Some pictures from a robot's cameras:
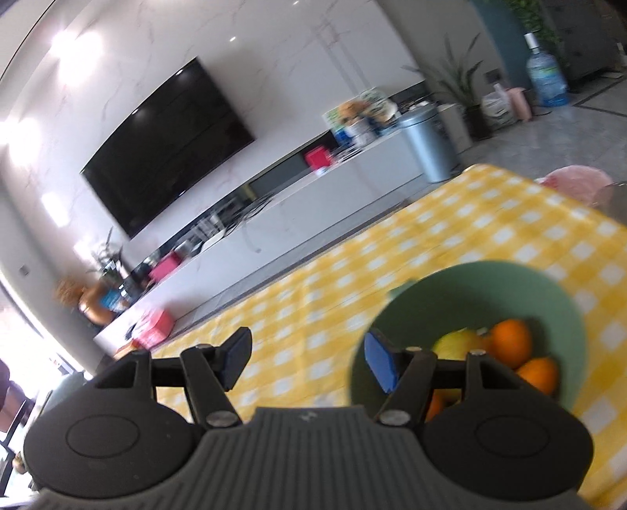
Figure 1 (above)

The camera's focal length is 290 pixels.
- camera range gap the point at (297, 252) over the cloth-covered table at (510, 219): 4.6 ft
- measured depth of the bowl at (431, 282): 0.9 ft
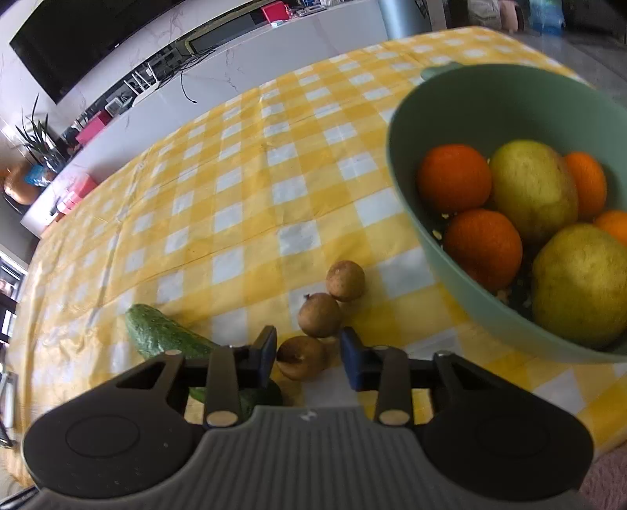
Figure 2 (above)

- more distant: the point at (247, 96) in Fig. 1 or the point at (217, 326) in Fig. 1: The point at (247, 96) in Fig. 1
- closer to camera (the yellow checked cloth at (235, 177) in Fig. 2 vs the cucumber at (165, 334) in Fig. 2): The cucumber
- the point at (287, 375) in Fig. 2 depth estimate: 0.4 ft
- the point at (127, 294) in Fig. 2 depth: 0.8 ft
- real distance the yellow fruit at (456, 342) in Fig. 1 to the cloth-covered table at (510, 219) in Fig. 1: 0.9 ft
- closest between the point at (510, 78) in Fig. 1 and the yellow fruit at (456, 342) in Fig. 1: The yellow fruit at (456, 342) in Fig. 1
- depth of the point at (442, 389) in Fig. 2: 0.2 ft
